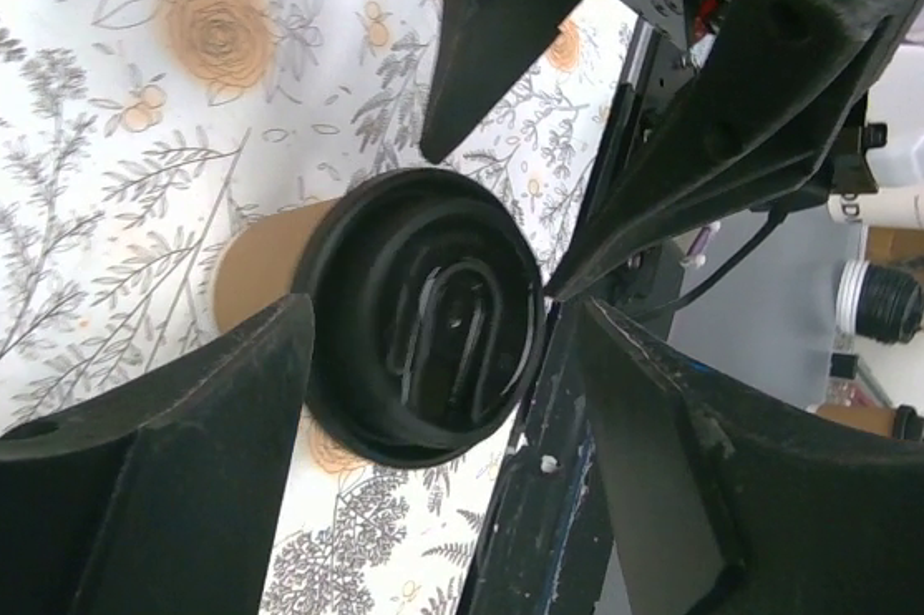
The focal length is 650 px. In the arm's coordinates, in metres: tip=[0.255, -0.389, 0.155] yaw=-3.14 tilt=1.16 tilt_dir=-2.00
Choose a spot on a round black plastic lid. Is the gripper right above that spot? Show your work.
Round black plastic lid: at (420, 276)
Where the gripper would land: (381, 310)
Gap right in the picture ≈ 0.011 m
Gap up in the picture ≈ 0.009 m
Picture right, in the arm's axes = (cos(yaw), sin(yaw)) = (cos(-3.14), sin(-3.14)) = (-1.000, -0.002)
Picture up, in the arm's axes = (-sin(yaw), cos(yaw)) = (0.002, -1.000)
Move = gap right × picture right + gap up × picture up = 0.011 × (-1.000, -0.002) + 0.009 × (0.002, -1.000) = (-0.011, -0.009) m
Goal = tip + move = (0.255, -0.389) + (-0.011, -0.009) = (0.244, -0.398) m
Length of the move = √((-0.011)² + (-0.009)²) = 0.014 m
Lined up (within 0.02 m)? 0.014 < 0.02, so yes
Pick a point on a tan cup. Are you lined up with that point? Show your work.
Tan cup: at (257, 261)
Where the gripper would land: (381, 310)
Gap right in the picture ≈ -0.002 m
Gap up in the picture ≈ 0.015 m
Picture right, in the arm's axes = (cos(yaw), sin(yaw)) = (cos(-3.14), sin(-3.14)) = (-1.000, -0.002)
Picture up, in the arm's axes = (-sin(yaw), cos(yaw)) = (0.002, -1.000)
Move = gap right × picture right + gap up × picture up = -0.002 × (-1.000, -0.002) + 0.015 × (0.002, -1.000) = (0.002, -0.015) m
Goal = tip + move = (0.255, -0.389) + (0.002, -0.015) = (0.257, -0.404) m
Length of the move = √(0.002² + (-0.015)²) = 0.015 m
Lined up (within 0.02 m)? 0.015 < 0.02, so yes
